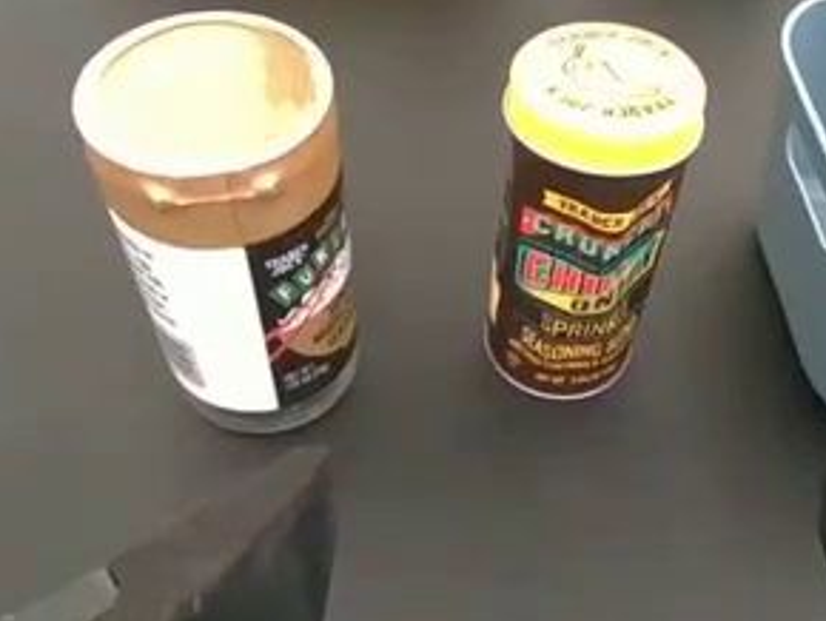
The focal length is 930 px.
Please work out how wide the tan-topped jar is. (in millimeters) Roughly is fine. about 54mm
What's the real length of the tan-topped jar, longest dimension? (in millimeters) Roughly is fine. about 118mm
